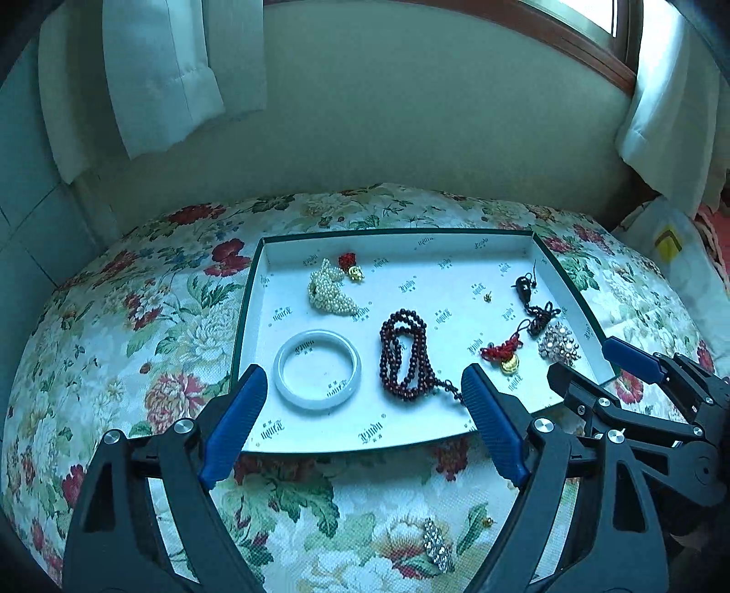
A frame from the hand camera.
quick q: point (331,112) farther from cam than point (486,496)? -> Yes.
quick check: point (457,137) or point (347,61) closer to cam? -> Point (347,61).
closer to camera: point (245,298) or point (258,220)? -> Point (245,298).
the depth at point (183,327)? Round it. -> 9 inches.
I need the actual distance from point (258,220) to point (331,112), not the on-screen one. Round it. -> 9 inches.
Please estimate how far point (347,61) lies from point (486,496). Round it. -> 22 inches.
